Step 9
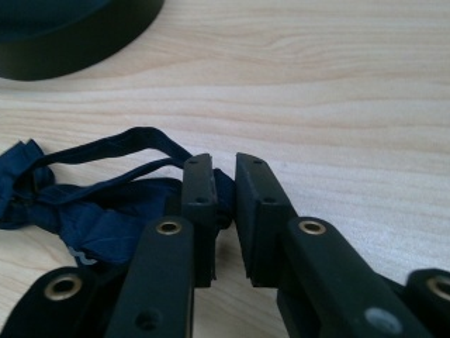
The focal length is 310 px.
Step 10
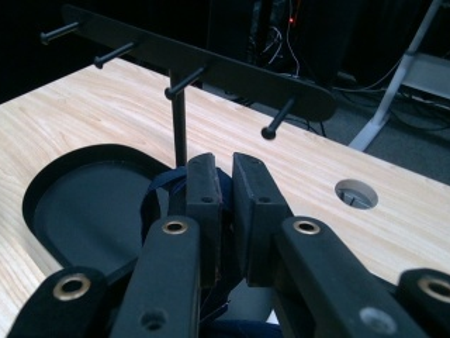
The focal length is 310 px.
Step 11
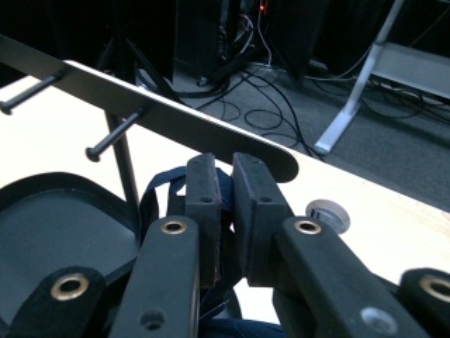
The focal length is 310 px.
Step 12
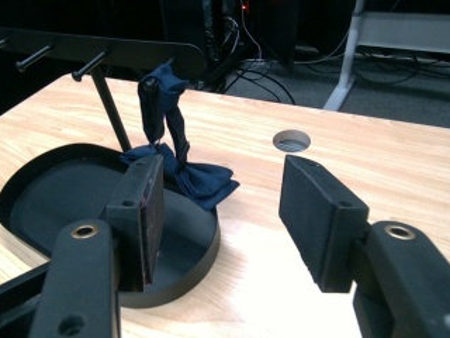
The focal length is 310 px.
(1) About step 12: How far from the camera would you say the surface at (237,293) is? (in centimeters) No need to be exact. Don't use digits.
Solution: Twenty-eight centimetres
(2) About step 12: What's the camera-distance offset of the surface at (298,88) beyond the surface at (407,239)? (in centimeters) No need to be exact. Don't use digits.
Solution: One hundred sixty-eight centimetres
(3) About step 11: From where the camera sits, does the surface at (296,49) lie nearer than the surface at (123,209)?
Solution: No
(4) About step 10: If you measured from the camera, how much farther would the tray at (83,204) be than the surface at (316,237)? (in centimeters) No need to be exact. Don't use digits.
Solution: Twenty-eight centimetres
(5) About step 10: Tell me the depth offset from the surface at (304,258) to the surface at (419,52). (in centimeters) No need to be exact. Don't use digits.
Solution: One hundred thirty-two centimetres
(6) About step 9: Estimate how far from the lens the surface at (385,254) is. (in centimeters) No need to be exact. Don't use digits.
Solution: Twelve centimetres
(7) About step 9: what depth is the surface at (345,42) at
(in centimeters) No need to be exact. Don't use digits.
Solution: Seventeen centimetres
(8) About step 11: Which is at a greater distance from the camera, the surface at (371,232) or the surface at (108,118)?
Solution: The surface at (371,232)
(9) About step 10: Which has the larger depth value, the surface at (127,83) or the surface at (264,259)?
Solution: The surface at (127,83)
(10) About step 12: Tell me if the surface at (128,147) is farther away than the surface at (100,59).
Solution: Yes
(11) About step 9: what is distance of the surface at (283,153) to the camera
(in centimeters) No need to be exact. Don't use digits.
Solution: Fourteen centimetres
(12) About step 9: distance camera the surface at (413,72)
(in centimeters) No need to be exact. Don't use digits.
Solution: Sixteen centimetres
